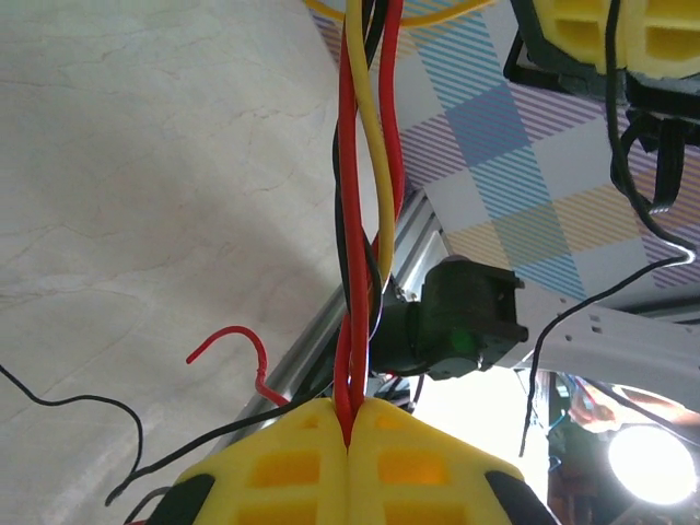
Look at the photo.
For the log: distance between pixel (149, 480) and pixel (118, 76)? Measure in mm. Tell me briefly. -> My estimate is 252 millimetres.
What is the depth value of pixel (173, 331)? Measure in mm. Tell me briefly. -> 268 millimetres from the camera.
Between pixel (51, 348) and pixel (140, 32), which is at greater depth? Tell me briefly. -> The more distant is pixel (140, 32).
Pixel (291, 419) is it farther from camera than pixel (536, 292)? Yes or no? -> no
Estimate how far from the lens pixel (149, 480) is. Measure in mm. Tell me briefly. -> Somewhere near 234 millimetres.
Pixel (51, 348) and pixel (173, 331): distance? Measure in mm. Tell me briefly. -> ~68 millimetres
